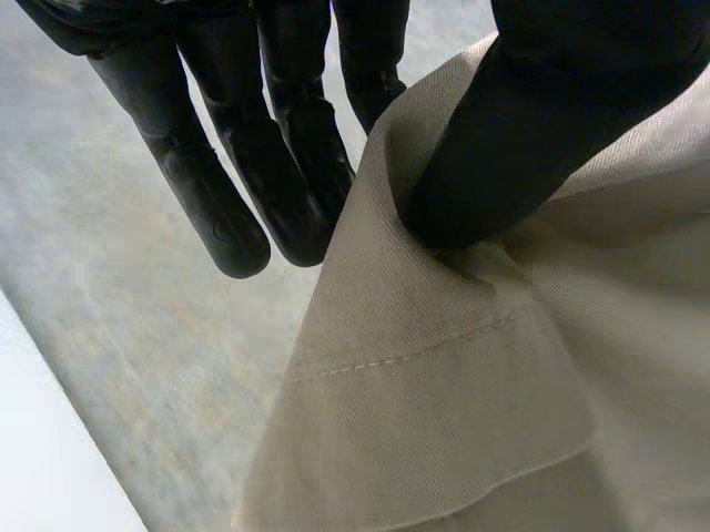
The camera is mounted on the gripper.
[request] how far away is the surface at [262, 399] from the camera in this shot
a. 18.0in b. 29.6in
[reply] b. 29.6in
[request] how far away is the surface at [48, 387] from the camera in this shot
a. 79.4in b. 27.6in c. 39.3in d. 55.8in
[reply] b. 27.6in
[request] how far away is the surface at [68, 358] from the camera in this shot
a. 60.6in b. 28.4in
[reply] b. 28.4in
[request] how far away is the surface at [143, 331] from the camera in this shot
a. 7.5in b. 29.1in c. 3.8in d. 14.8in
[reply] b. 29.1in
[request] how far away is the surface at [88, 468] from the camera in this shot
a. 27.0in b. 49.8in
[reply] a. 27.0in
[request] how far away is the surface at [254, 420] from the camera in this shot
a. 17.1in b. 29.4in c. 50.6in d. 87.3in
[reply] b. 29.4in
